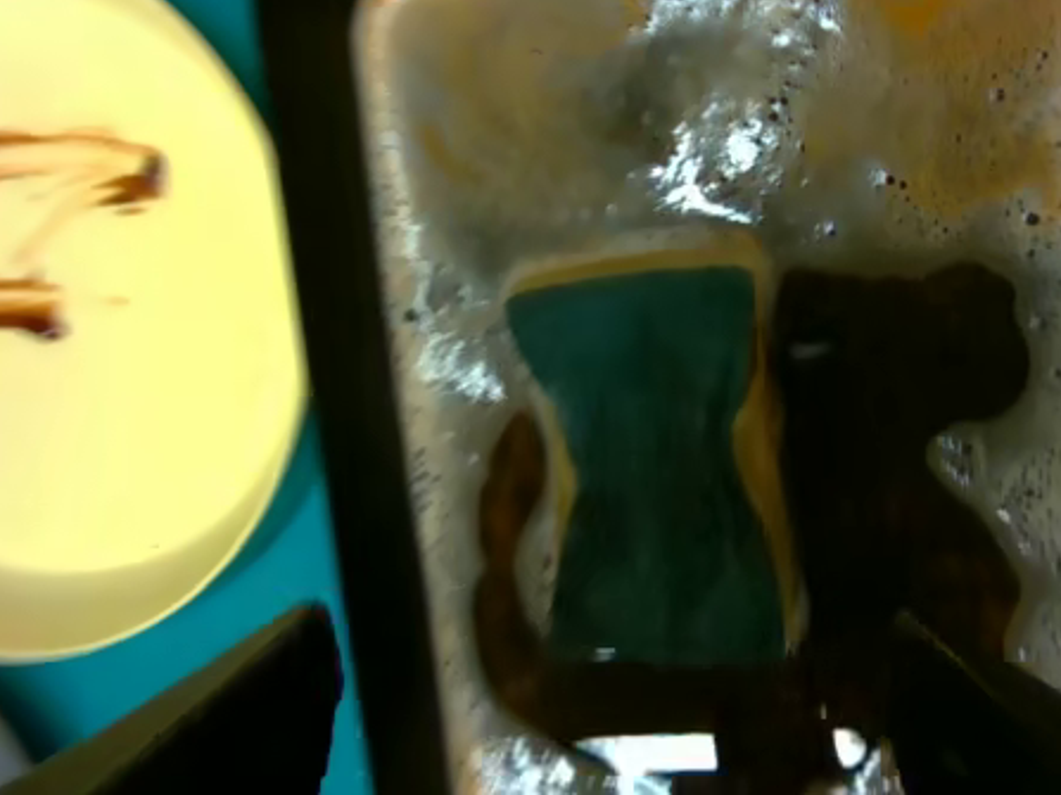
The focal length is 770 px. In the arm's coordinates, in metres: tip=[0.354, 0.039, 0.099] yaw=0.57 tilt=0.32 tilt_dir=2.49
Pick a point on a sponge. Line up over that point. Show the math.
Sponge: at (651, 475)
Going straight down, the gripper lands at: (647, 482)
Gap right in the image ≈ 0.001 m
Gap up in the image ≈ 0.002 m
Image right, in the arm's axes = (cos(yaw), sin(yaw)) = (cos(0.57), sin(0.57)) = (0.842, 0.540)
Image up, in the arm's axes = (-sin(yaw), cos(yaw)) = (-0.540, 0.842)
Move = gap right × image right + gap up × image up = 0.001 × (0.842, 0.540) + 0.002 × (-0.540, 0.842) = (0.000, 0.002) m
Target = tip + move = (0.354, 0.039) + (0.000, 0.002) = (0.354, 0.041) m
Length of the move = √(0.000² + 0.002²) = 0.002 m
Lined up before moving (within 0.02 m)? 0.002 < 0.02, so yes
